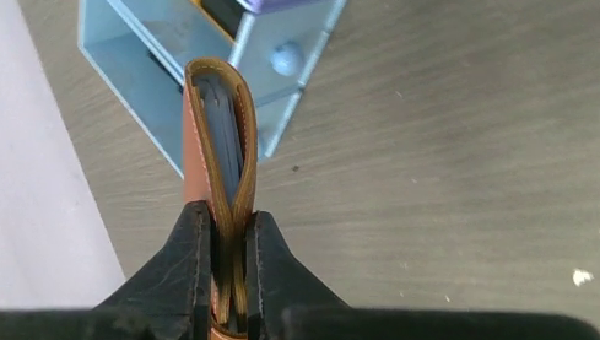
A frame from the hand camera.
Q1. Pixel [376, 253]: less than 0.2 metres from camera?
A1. no

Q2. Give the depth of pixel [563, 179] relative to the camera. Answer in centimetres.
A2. Around 26.7 centimetres.

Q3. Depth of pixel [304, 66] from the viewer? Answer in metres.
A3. Estimated at 0.346 metres.

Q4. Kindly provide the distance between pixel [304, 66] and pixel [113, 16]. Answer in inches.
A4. Roughly 6.9 inches.

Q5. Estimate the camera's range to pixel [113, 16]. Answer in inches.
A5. 16.2 inches, roughly.

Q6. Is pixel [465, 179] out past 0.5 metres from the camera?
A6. no

